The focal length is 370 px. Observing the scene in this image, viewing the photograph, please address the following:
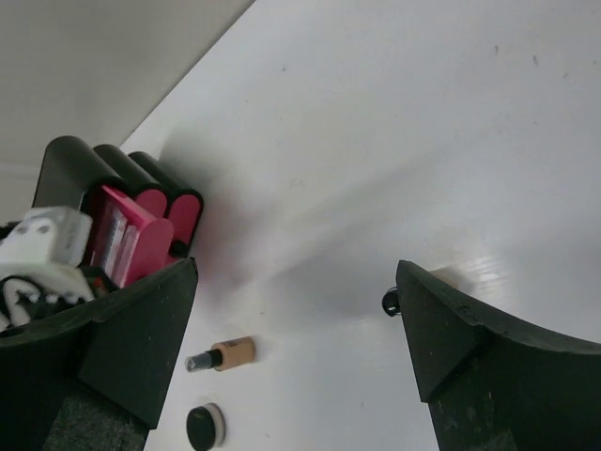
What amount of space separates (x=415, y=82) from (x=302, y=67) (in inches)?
6.73

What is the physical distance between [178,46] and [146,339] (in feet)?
2.099

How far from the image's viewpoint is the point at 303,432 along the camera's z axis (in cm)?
44.9

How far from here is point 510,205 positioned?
0.324m

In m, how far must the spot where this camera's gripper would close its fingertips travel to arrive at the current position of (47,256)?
0.200

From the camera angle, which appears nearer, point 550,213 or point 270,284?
point 550,213

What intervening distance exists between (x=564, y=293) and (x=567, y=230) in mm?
51

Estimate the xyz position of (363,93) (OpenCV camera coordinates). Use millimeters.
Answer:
(64, -151, 430)

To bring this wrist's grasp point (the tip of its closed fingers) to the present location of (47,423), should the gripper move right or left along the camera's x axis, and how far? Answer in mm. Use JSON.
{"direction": "left", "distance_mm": 44}

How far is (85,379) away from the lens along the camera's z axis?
0.078 meters

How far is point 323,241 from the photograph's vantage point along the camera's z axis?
1.480 feet

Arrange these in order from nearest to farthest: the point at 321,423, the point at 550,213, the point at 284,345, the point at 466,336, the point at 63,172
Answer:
the point at 466,336, the point at 550,213, the point at 321,423, the point at 284,345, the point at 63,172

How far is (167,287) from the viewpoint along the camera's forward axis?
0.400 ft

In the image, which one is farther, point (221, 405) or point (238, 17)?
point (238, 17)

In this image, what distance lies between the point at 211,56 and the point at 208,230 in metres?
0.299

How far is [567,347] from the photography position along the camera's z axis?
0.067m

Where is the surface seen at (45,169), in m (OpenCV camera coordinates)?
(-0.413, -0.084, 0.572)

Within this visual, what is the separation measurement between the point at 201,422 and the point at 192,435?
3.1 cm

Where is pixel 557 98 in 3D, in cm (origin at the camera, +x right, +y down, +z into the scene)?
(21.0, -10.5, 30.8)

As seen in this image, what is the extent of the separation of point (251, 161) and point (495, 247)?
13.82 inches

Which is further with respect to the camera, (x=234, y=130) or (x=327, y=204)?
(x=234, y=130)

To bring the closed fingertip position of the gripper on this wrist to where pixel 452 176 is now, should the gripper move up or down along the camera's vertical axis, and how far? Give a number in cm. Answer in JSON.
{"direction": "up", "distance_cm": 6.5}

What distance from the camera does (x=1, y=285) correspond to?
0.873 ft

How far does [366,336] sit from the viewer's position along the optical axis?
404mm

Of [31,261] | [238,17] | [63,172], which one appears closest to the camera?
[31,261]

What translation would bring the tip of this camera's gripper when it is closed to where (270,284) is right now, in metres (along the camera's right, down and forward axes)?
(-0.045, 0.064, 0.352)

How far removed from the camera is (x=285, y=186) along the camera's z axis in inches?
19.63
